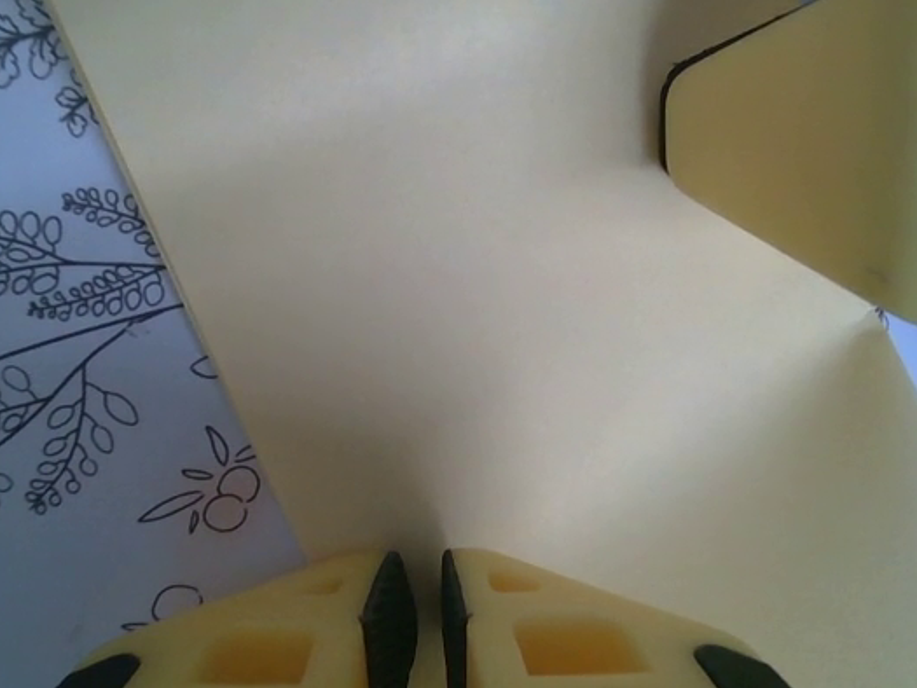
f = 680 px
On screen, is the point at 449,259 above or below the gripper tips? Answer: above
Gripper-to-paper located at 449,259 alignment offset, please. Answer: right: 0.004 meters, up: 0.041 meters
